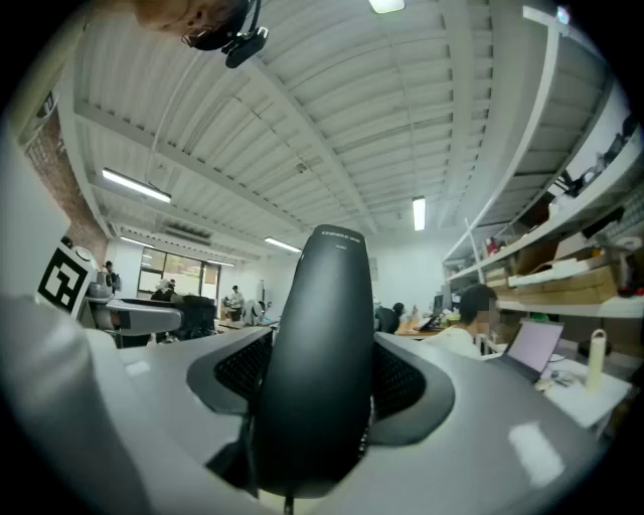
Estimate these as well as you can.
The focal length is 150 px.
Straight-line distance, the surface at (266, 386) to the handset near (320, 363): 0.035 m.
Measured in 3D, the distance from the surface at (356, 383) to the surface at (289, 366) is 0.040 m.
The estimated distance from the surface at (362, 390) to the surface at (392, 380) is 0.019 m.
The camera is separated from the surface at (356, 383) by 0.071 m.
